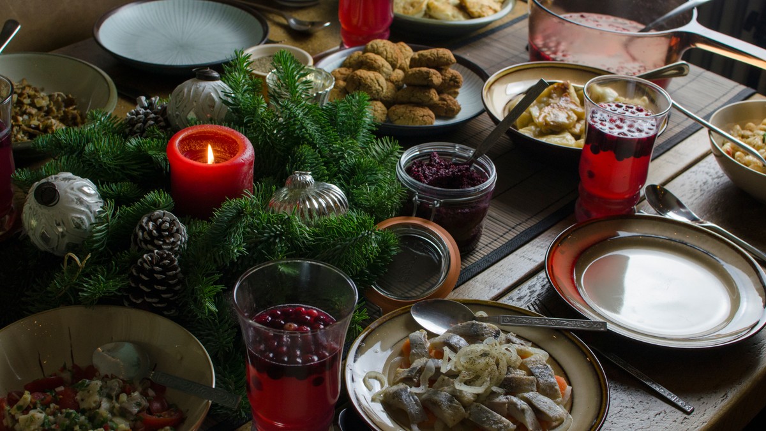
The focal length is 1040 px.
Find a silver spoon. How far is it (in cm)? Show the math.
Location: (462, 313)
Endpoints: (410, 312), (606, 327)
Size in the image = sqrt((606 - 410)**2 + (327 - 312)**2) = 197 px
Physical size ~ 19.0 cm
Depth = focal length * physical size / size in the image = 1040 * 19.0 / 197 = 100.3 cm
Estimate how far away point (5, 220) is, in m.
1.078
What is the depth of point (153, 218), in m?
0.972
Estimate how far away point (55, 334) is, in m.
0.936
